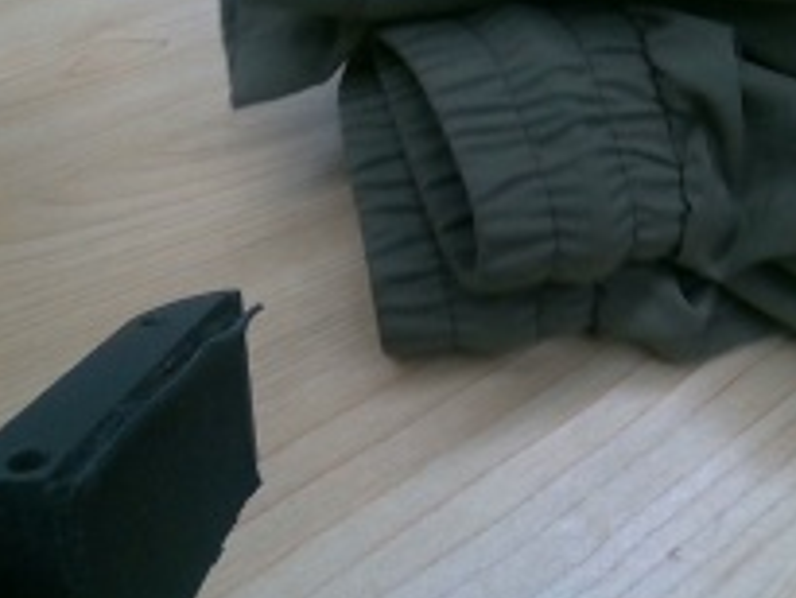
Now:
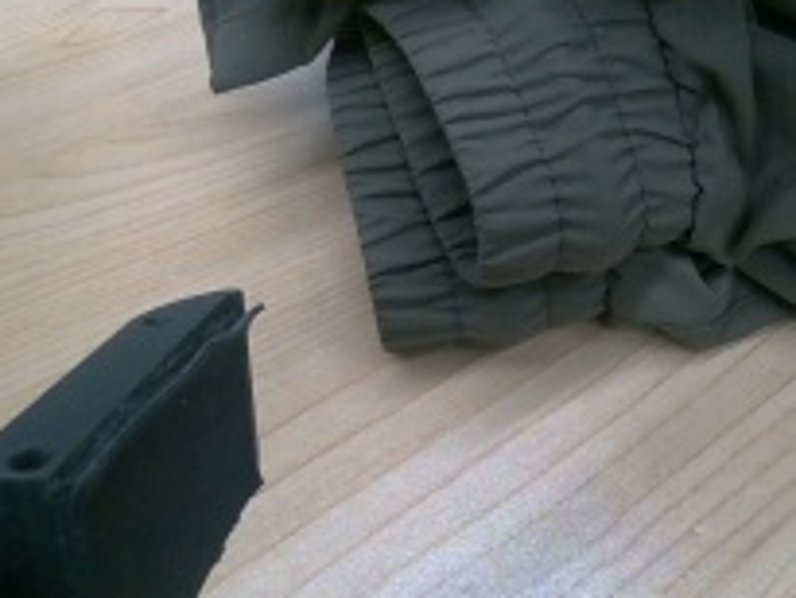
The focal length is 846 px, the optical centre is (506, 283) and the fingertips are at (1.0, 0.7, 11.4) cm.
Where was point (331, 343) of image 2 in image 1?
[329, 369]
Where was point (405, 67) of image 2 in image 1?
[414, 88]
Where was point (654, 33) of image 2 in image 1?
[647, 60]
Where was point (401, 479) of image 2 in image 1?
[395, 502]
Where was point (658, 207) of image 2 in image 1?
[647, 222]
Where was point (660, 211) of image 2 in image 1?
[650, 226]
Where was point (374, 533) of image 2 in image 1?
[368, 555]
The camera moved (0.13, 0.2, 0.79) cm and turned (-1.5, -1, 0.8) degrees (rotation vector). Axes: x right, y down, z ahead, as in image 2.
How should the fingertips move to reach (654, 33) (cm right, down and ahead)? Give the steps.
In image 1: (647, 60)
Lens distortion: small
Corrected for the turn = (647, 60) rotated by (1.5, 1, -0.8) degrees = (660, 33)
Parallax in x = 660 - 654 = 6 px, too small to triangulate
Depth by eye ≈ 16.8 cm
Right of the camera = (x - centre x) * depth / focal length = (654 - 506) * 16.8 / 846 = 2.9 cm
Down from the camera = (y - centre y) * depth / focal length = (33 - 283) * 16.8 / 846 = -5.0 cm
Offset = (right, down, depth) - fingertips = (2.9, -5.0, 16.8) - (1.0, 0.7, 11.4) = (1.9, -5.7, 5.4) cm
Would the fingertips close on that exact spot? no
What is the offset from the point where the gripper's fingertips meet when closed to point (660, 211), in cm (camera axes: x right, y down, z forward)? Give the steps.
In image 1: (650, 226)
Lens distortion: too large to triangulate
Depth by eye ≈ 16.8 cm
Right of the camera = (x - centre x) * depth / focal length = (660 - 506) * 16.8 / 846 = 3.1 cm
Down from the camera = (y - centre y) * depth / focal length = (211 - 283) * 16.8 / 846 = -1.4 cm
Offset = (right, down, depth) - fingertips = (3.1, -1.4, 16.8) - (1.0, 0.7, 11.4) = (2.1, -2.1, 5.4) cm
Would the fingertips close on that exact spot? no
